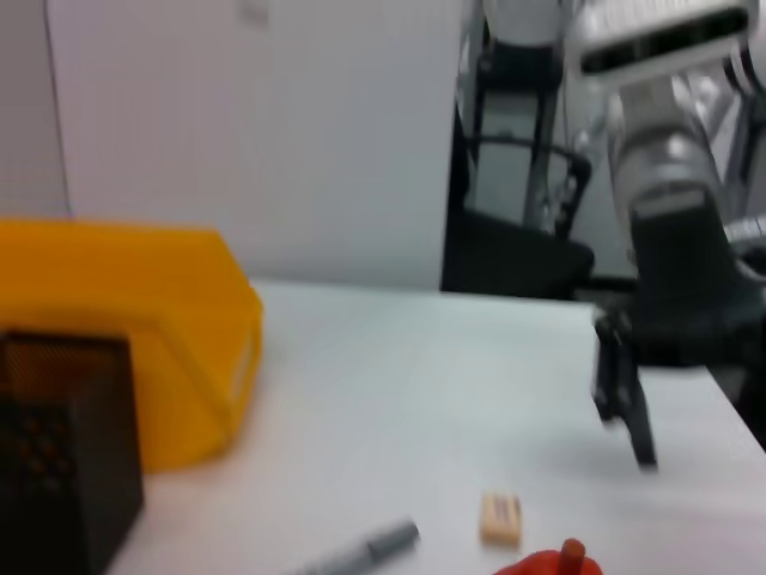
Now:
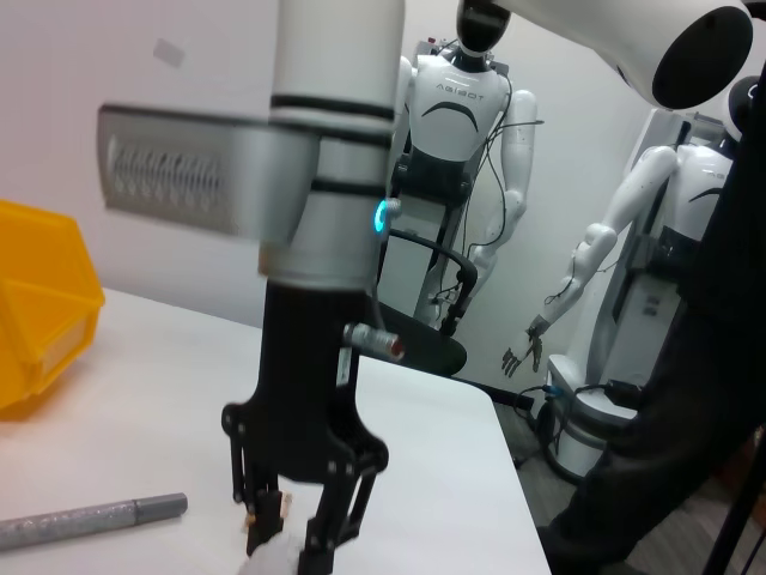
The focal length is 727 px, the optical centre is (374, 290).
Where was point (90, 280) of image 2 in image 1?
[244, 288]
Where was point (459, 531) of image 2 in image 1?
[707, 502]
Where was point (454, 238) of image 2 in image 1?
[552, 130]
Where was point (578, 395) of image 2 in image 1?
hidden
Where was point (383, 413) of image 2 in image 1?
[570, 369]
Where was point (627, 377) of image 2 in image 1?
out of view
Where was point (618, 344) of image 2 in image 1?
[751, 206]
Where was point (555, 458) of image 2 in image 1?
hidden
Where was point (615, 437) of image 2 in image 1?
out of view
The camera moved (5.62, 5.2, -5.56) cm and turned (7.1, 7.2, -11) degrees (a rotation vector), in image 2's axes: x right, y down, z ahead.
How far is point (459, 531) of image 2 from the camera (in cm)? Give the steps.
Match in image 1: (707, 502)
Lens distortion: small
Corrected for the turn = (707, 502) rotated by (-7.1, -7.2, 11) degrees = (561, 644)
Shift in y = 644 - 531 = 113 px
Pixels from centre = 644 - 290 = 354 px
Depth = (focal length * move down - pixels from centre * move ahead) / shift = (727 * 5.2 - 354 * (-5.56)) / 113 = (3780.4 - (-1968.24)) / 113 = 5748.64 / 113 = 50.9 cm
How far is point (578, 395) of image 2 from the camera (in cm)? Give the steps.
Match in image 1: hidden, so can't triangulate
Depth: about 255.0 cm
